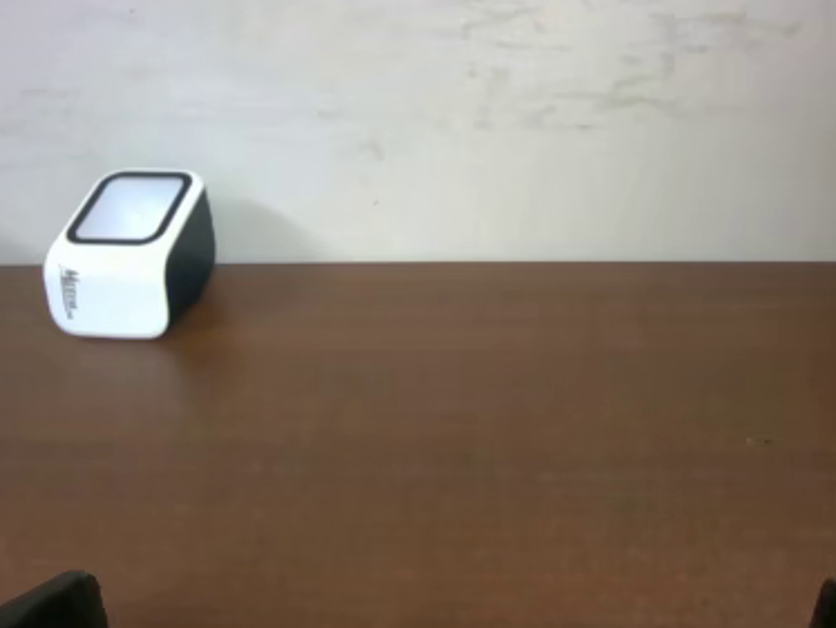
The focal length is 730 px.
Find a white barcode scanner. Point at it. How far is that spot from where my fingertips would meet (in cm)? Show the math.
Where the fingertips would meet: pixel (452, 612), depth ≈ 9.5 cm
White barcode scanner: pixel (130, 260), depth ≈ 49.5 cm
Ahead = object depth - fingertip depth = 49.5 - 9.5 = 40.0 cm
Right of the fingertips ≈ -22.1 cm
Down from the fingertips ≈ -9.3 cm
Distance = sqrt(ahead^2 + right^2 + down^2) = sqrt(40.0^2 + (-22.1)^2 + (-9.3)^2) = 46.6 cm
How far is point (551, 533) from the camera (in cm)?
34.2
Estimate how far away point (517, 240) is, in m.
0.633
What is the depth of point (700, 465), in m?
0.384
